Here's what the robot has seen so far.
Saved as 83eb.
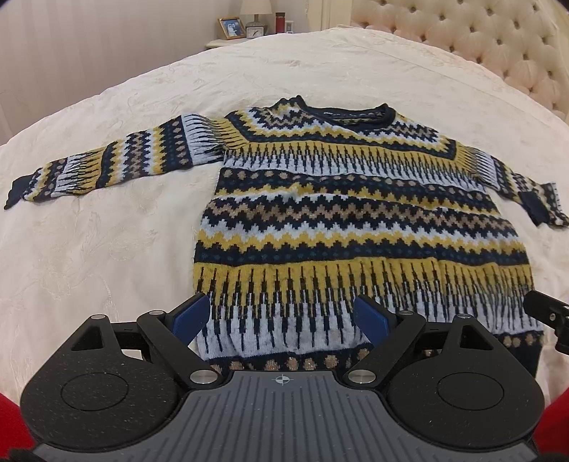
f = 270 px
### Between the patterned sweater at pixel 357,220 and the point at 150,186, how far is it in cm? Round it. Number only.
25

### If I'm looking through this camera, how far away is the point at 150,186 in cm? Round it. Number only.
31

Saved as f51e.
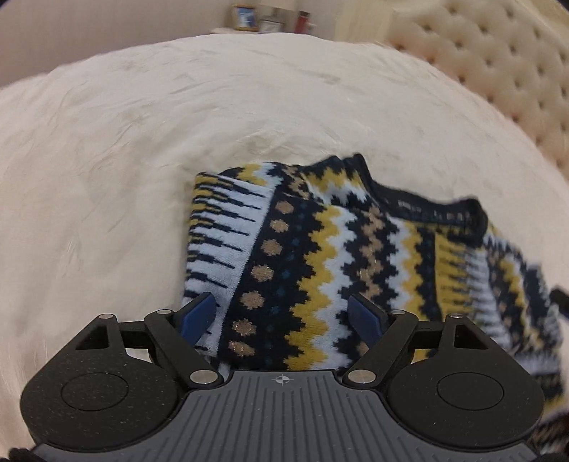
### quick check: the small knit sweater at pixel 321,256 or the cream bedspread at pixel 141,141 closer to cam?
small knit sweater

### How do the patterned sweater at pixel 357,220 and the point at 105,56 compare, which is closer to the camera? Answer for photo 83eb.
patterned sweater at pixel 357,220

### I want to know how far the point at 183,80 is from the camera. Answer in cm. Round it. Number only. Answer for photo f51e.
30

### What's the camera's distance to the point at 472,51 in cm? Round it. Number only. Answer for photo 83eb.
84

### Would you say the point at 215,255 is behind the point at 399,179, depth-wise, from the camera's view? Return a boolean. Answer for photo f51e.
false

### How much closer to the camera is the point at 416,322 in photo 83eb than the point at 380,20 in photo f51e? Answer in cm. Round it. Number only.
89

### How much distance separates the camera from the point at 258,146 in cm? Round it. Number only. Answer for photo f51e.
23

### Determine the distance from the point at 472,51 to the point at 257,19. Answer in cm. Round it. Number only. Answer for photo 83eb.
131

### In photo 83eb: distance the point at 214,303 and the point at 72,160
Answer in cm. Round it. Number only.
37

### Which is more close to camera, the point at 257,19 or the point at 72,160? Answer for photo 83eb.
point at 72,160

